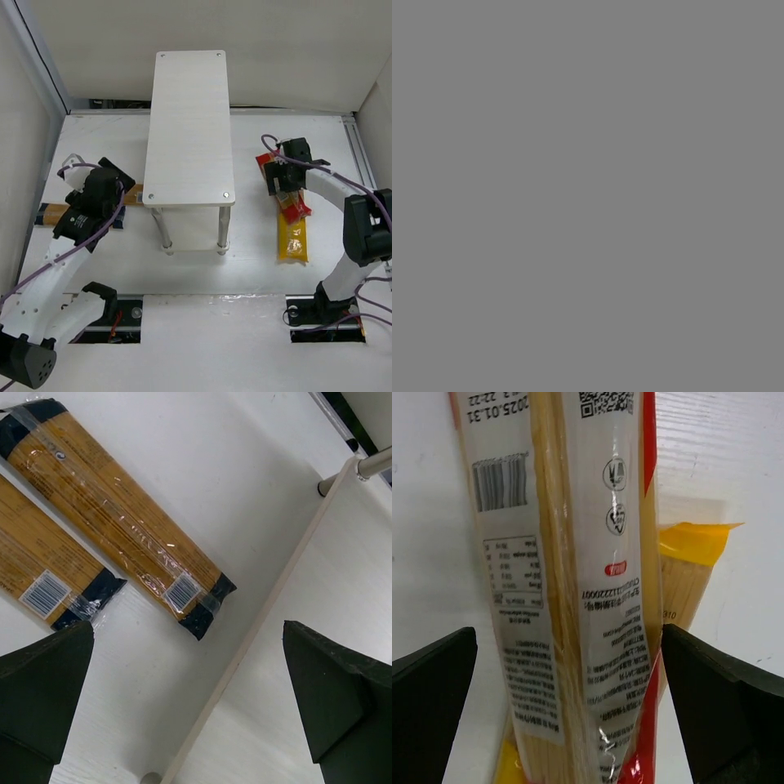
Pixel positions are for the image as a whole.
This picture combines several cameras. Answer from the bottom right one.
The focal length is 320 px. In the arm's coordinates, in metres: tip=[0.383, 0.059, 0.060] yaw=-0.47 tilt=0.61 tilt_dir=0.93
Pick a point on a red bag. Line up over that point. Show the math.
Red bag: pixel (590, 531)
Going straight down, the gripper lands at: (568, 632)
Error right in the image ≈ 0.007 m
Error up in the image ≈ 0.047 m
Image right, in the arm's axes = (cos(yaw), sin(yaw)) = (cos(-0.47), sin(-0.47)) = (0.892, -0.453)
Image up, in the arm's axes = (-sin(yaw), cos(yaw)) = (0.453, 0.892)
Move = error right × image right + error up × image up = 0.007 × (0.892, -0.453) + 0.047 × (0.453, 0.892) = (0.028, 0.039) m
New position = tip + move = (0.383, 0.059) + (0.028, 0.039) = (0.411, 0.098) m
Length of the move = √(0.028² + 0.039²) = 0.048 m
Lined up already (within 0.02 m)? 0.048 ≥ 0.02, so no
